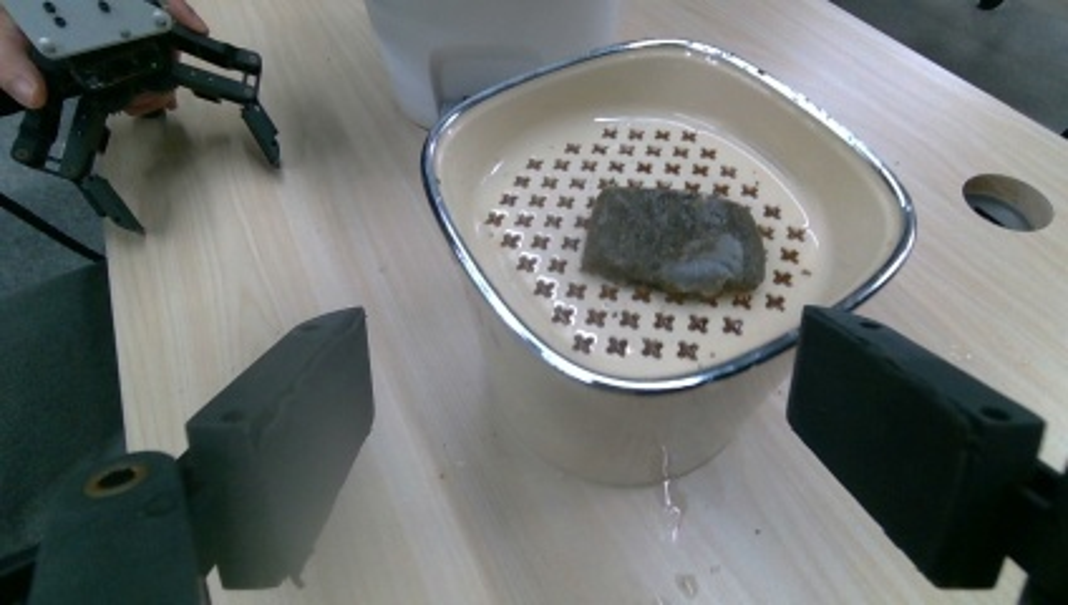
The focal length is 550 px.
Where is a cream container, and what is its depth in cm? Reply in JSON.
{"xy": [595, 331], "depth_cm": 17.9}
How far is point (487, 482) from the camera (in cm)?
25.5
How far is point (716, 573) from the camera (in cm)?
23.0
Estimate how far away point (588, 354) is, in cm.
17.4
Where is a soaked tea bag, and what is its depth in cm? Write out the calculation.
Position in the image: (673, 240)
Opposite edges: (588, 231), (763, 253)
Apparent size = sqrt((763 - 588)**2 + (253 - 231)**2) = 176 px
Real size ~ 6.0 cm
Depth = focal length * real size / apparent size = 550 * 6.0 / 176 = 18.8 cm
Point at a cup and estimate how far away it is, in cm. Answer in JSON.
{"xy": [457, 44], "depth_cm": 32.9}
